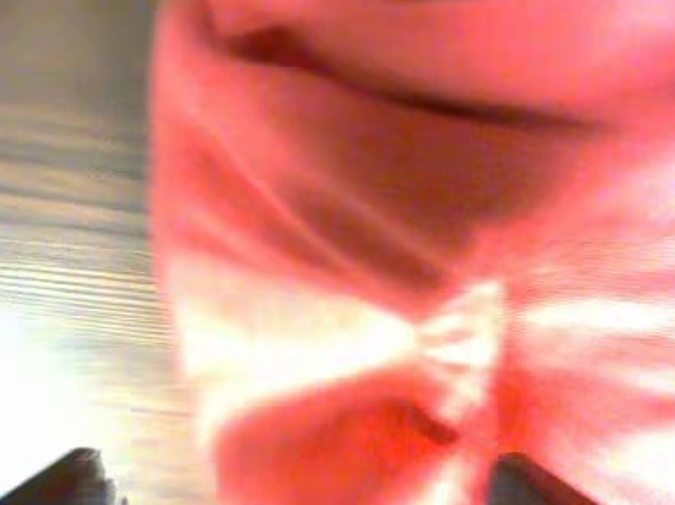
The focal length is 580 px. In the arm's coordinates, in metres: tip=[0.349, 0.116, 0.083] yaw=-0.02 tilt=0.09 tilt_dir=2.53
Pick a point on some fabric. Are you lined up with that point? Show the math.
Fabric: at (509, 156)
Going straight down, the gripper lands at: (317, 282)
Offset right in the image ≈ 0.053 m
Offset up in the image ≈ 0.037 m
Image right, in the arm's axes = (cos(yaw), sin(yaw)) = (cos(-0.02), sin(-0.02)) = (1.000, -0.020)
Image up, in the arm's axes = (-sin(yaw), cos(yaw)) = (0.020, 1.000)
Move = offset right * image right + offset up * image up = 0.053 * (1.000, -0.020) + 0.037 * (0.020, 1.000) = (0.054, 0.036) m
Goal = tip + move = (0.349, 0.116) + (0.054, 0.036) = (0.403, 0.152) m
Length of the move = sqrt(0.054^2 + 0.036^2) = 0.065 m
Lined up (within 0.02 m)? 0.065 >= 0.02, so no
